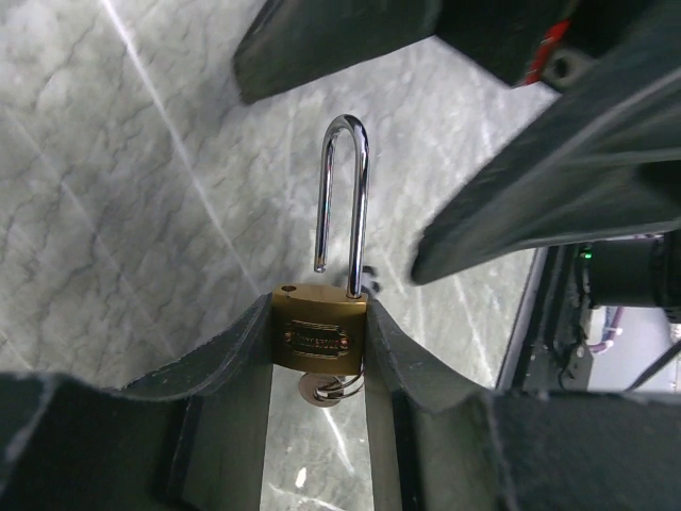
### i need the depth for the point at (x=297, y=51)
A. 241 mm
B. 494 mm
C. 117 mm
C

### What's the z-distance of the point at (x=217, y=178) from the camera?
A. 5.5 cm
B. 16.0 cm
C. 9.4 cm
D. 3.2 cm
B

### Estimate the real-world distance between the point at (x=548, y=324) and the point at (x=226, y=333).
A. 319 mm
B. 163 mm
A

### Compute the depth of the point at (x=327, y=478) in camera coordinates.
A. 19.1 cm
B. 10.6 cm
A

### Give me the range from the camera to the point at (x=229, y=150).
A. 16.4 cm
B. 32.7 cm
A

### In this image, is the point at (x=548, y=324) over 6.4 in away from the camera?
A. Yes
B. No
A

